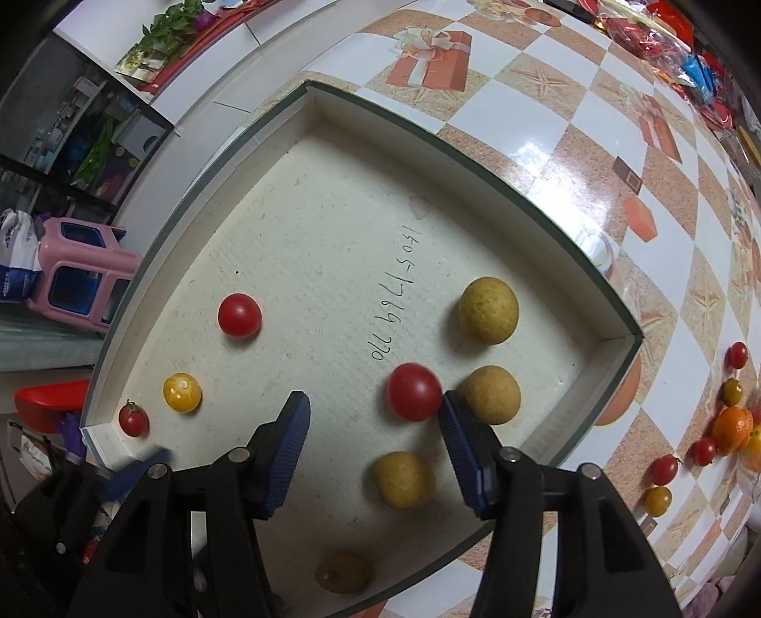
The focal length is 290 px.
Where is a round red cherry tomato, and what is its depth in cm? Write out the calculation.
Pixel: (413, 391)
Endpoints: (386, 383), (440, 402)
Span in pixels = √((440 - 386)² + (402 - 383)²) = 57 px
Real span ≈ 2.3 cm
Depth = focal length × real span / span in pixels = 290 × 2.3 / 57 = 11.7 cm
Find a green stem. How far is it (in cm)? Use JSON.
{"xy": [131, 407], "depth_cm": 13.7}
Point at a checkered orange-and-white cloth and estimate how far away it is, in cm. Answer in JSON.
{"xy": [561, 119], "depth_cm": 12.7}
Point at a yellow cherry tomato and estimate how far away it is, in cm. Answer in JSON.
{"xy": [182, 392], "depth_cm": 12.6}
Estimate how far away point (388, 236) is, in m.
0.132
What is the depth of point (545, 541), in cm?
11.1
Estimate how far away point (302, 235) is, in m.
0.139
